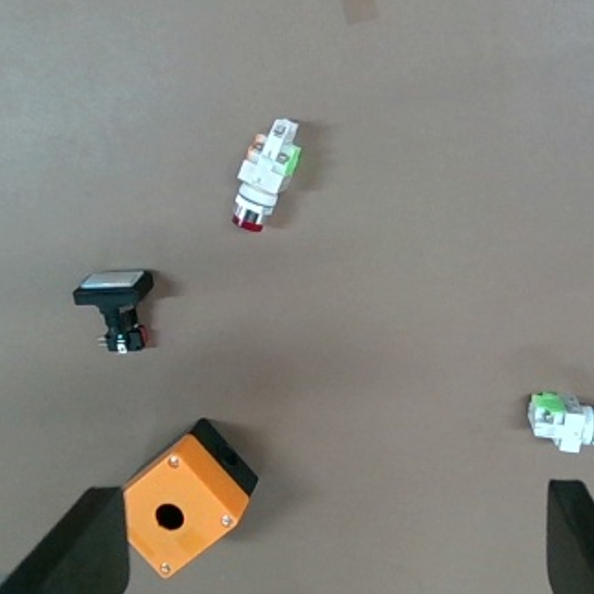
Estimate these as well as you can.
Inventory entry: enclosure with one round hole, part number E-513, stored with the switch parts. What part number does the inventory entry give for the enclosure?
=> The part number is E-513.
Tell me how far into the scene the orange box near <184, 497> sits, measured from the camera.
=> The orange box near <184, 497> sits 20.3 inches from the camera.
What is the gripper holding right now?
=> The gripper is not holding anything.
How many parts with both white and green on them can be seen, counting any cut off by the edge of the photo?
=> There are two white and green parts.
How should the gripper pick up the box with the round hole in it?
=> Grip it by two opposite sides.
